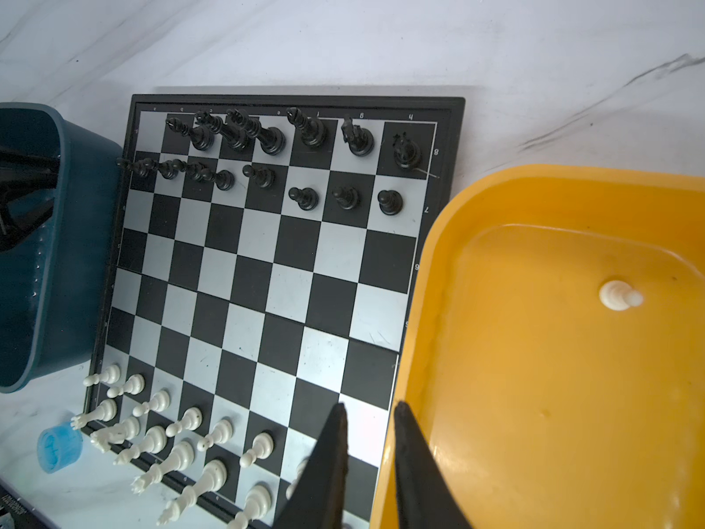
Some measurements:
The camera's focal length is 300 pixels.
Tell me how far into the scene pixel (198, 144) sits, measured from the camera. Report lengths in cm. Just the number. 25
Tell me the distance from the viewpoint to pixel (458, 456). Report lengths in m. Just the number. 0.20
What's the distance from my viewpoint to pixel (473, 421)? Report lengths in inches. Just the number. 8
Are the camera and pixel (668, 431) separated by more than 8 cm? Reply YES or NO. YES
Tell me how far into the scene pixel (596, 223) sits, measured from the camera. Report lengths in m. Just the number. 0.16
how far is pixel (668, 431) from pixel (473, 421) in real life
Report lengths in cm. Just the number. 10
